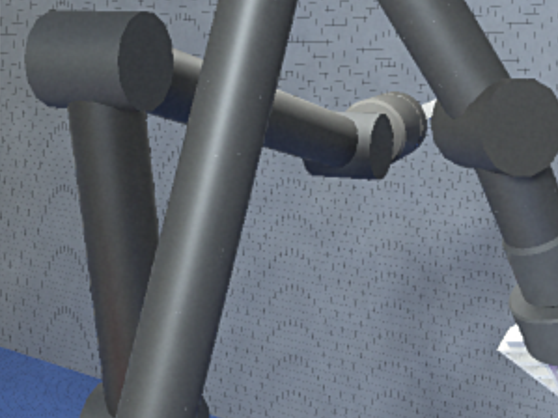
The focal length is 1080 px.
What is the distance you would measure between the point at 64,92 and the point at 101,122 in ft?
0.091

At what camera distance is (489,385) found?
2.884 metres

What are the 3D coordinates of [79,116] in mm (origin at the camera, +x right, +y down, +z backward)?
(-118, -55, -653)

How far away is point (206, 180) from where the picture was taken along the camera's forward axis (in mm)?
552

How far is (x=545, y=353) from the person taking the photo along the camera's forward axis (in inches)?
24.79

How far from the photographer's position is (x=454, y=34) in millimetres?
564

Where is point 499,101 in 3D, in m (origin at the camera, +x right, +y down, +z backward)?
(0.115, -0.056, -0.560)

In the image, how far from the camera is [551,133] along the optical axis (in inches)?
22.55

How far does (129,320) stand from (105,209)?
74 millimetres

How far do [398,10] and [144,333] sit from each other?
213mm

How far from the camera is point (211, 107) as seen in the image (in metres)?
0.552

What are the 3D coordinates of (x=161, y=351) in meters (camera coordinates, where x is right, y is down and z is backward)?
(-0.059, 0.071, -0.556)

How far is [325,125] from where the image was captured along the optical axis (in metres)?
0.884

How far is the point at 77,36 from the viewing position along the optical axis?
635 millimetres

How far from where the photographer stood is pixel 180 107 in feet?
2.333
